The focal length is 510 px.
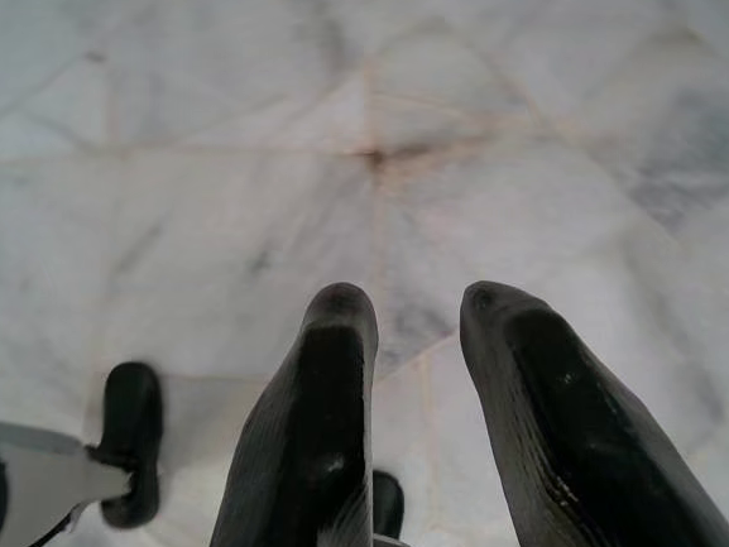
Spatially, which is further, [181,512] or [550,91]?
[550,91]

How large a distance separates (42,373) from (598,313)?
2.381 ft

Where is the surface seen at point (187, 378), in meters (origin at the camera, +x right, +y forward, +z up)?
(-0.228, 0.658, -0.135)

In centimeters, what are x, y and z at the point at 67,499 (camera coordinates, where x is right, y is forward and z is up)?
(-24.8, 42.8, -18.9)

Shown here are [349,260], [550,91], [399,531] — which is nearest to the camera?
[399,531]

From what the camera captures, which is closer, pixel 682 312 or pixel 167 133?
pixel 682 312

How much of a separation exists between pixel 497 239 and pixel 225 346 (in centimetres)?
38.3

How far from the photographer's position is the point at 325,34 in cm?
80.2

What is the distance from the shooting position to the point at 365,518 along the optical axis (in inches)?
2.45

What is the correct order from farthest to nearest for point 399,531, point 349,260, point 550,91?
point 550,91 → point 349,260 → point 399,531

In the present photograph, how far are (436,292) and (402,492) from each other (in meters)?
0.245

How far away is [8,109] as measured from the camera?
803 mm

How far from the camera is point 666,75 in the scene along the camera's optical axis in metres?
0.826

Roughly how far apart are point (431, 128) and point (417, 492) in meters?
0.485

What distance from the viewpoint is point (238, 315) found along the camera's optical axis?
67.3 cm

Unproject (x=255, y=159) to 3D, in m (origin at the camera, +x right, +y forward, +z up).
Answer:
(-0.158, 0.736, 0.164)

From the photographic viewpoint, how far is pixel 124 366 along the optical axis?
25.56 inches

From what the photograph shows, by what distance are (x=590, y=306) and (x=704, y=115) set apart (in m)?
0.412

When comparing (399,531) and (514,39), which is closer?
(399,531)

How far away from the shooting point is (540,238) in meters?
0.678

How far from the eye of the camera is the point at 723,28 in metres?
0.848

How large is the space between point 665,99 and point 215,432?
2.749ft

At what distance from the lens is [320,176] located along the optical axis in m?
0.717
